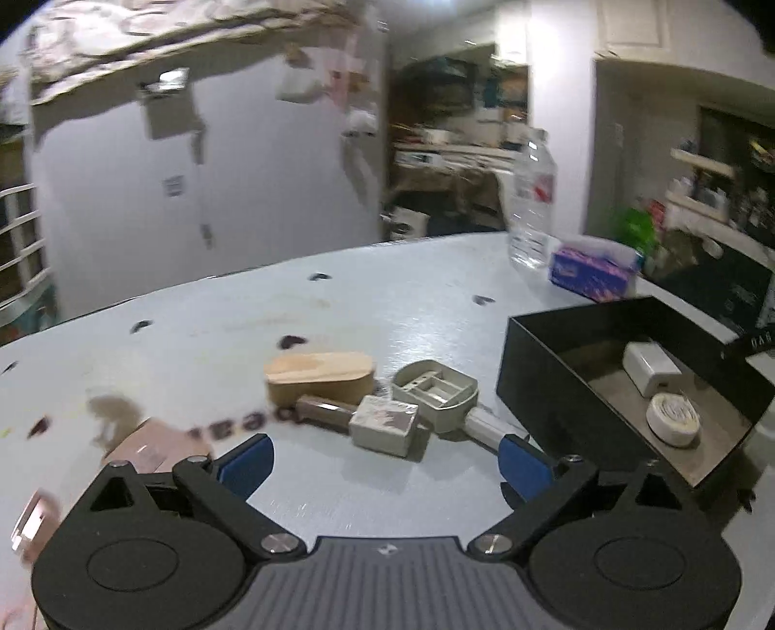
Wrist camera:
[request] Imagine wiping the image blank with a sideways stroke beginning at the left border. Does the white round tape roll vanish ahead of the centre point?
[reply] No
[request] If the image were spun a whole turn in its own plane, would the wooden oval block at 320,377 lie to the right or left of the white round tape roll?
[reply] Left
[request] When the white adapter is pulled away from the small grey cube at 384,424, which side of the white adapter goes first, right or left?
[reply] Right
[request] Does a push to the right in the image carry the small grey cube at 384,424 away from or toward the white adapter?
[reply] Toward
